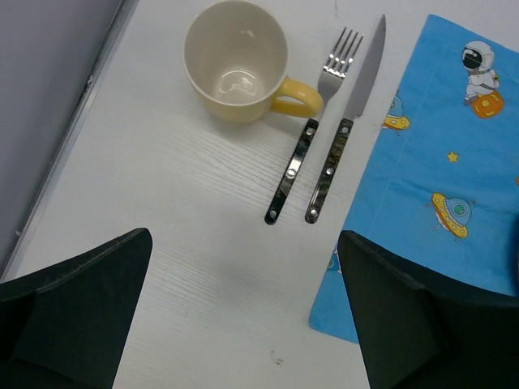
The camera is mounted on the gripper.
(1) how much to nudge the hand left or right for the blue space-print placemat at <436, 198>
Answer in cm. No need to be exact.
Solution: 20 centimeters right, more or less.
(2) Which is nearer to the fingertips of the gripper, the fork at <339, 60> or the yellow mug?
Solution: The yellow mug is nearest.
(3) Looking at this frame, how far are the fingertips from the knife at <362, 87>? Answer in cm. No need to be exact.
Solution: It's 26 centimeters.
(4) Checking: how far is the blue space-print placemat from my camera right now? Answer in cm. No need to be exact.
Solution: That's 34 centimeters.
